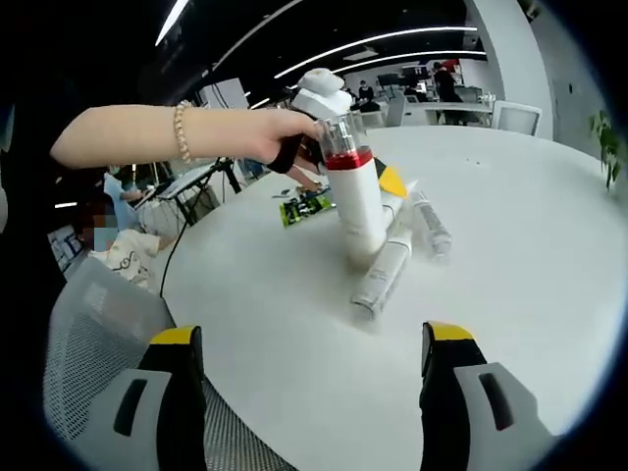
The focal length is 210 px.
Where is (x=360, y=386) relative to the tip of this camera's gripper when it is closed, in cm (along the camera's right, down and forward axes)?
(2.8, 6.3, 0.2)

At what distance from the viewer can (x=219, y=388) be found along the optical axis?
0.500ft

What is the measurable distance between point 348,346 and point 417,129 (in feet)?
3.279

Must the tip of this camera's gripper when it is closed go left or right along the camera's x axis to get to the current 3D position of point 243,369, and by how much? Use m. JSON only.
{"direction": "left", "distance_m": 0.078}

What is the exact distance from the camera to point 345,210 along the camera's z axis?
0.199 metres

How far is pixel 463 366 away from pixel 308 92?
0.281 metres

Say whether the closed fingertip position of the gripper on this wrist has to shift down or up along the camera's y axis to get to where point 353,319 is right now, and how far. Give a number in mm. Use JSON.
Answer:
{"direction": "down", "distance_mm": 25}

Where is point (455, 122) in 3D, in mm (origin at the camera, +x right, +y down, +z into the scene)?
(2232, -1763, 2260)

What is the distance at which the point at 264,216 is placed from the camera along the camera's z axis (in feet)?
1.479

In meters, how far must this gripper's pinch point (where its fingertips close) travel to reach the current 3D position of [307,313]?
0.087

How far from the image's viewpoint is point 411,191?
34.1 centimetres

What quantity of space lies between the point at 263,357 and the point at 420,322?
153mm

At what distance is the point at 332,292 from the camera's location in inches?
8.77

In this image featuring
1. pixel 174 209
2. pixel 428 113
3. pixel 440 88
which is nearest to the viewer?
pixel 174 209

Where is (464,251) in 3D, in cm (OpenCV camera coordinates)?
(18.2, 1.8, 19.7)

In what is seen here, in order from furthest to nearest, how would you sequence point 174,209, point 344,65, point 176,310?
point 344,65, point 174,209, point 176,310

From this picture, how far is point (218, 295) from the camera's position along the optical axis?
0.907ft

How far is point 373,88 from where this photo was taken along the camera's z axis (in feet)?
14.672

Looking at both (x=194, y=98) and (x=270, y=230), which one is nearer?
(x=270, y=230)

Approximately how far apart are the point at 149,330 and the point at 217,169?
2.066 ft

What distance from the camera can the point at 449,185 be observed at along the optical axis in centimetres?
31.8

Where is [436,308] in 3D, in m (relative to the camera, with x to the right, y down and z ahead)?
(0.117, 0.068, 0.160)

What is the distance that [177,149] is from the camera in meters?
0.158

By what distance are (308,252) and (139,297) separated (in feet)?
1.022

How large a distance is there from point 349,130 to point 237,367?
25.0 centimetres

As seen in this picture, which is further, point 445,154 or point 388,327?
point 445,154
